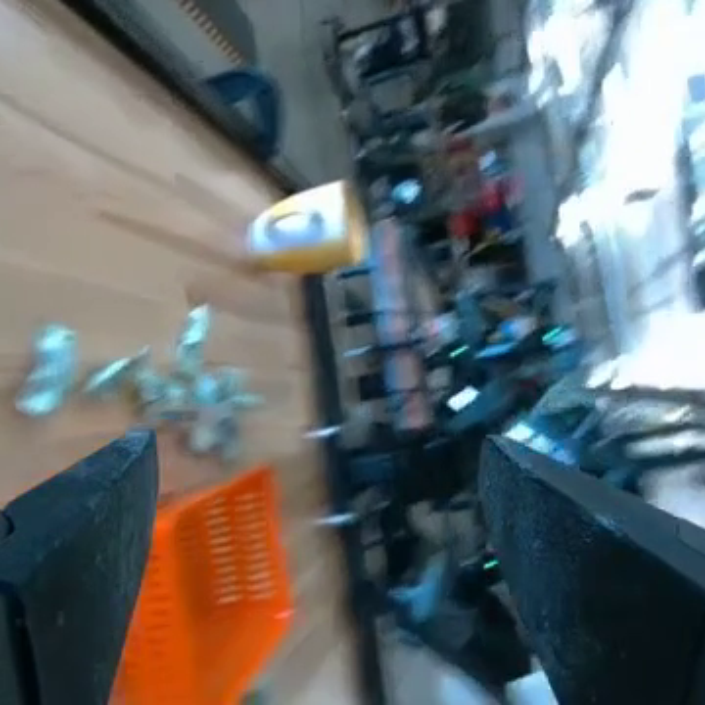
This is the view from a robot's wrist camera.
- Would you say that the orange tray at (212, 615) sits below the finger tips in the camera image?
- Yes.
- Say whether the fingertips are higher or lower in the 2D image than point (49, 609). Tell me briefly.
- In the 2D image, the fingertips appear higher than point (49, 609).
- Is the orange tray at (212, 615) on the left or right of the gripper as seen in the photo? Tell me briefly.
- Easy: left.
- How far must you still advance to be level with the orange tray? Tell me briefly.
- 0.258 meters more.
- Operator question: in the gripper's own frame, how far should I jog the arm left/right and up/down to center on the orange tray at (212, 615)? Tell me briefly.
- Go 0.052 meters to the left and 0.265 meters down.
